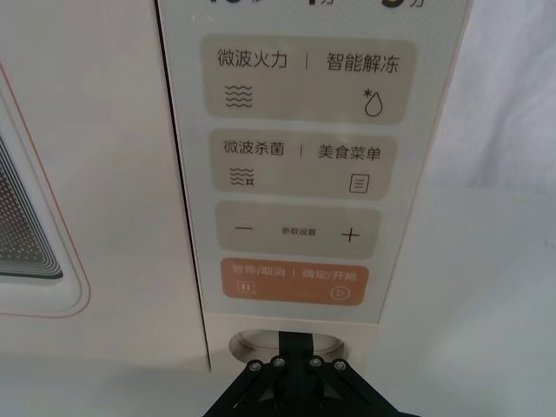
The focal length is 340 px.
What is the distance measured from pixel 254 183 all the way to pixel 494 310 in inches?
8.83

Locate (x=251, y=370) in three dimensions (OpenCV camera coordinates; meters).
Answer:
(-0.010, 0.064, 0.137)

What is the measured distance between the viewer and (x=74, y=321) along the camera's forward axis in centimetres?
17.0

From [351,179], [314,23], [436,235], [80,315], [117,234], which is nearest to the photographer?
[314,23]

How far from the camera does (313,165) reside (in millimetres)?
111

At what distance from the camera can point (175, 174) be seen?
11.7 centimetres

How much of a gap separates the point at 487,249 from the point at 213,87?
29.8cm

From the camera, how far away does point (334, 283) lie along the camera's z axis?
5.48 inches

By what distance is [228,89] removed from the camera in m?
0.099

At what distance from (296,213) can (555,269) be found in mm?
281

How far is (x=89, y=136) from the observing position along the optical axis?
0.112 meters

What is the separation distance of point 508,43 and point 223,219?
418 millimetres

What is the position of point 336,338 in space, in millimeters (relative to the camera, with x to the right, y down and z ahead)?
(29, 62, 167)

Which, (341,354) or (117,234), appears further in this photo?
(341,354)

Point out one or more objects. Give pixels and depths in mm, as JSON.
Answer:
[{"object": "button", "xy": [245, 345], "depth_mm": 176}]

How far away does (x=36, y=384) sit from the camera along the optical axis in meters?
0.189

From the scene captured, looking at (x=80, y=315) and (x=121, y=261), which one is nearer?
(x=121, y=261)

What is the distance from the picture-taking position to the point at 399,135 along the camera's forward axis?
0.341 feet
